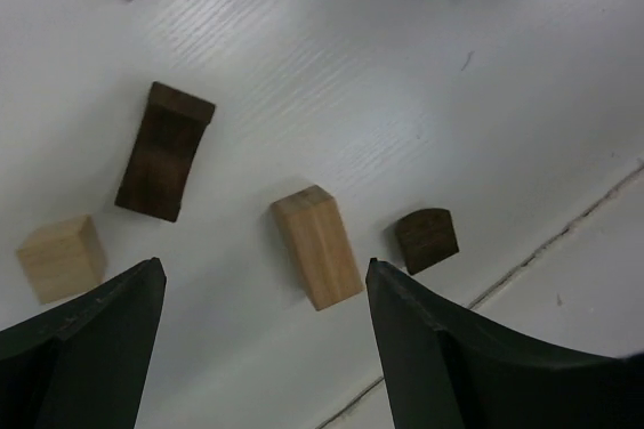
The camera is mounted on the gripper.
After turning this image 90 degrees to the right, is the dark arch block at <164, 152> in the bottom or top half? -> Top
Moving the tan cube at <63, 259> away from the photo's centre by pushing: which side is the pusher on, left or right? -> Right
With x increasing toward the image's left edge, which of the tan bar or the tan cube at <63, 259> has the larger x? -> The tan cube
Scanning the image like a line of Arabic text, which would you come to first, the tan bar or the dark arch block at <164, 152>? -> The tan bar
